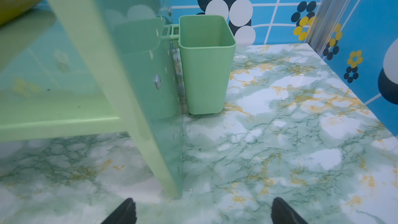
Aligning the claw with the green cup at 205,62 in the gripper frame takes 0.005 m right and 0.057 m up.
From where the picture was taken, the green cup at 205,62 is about 0.172 m away.
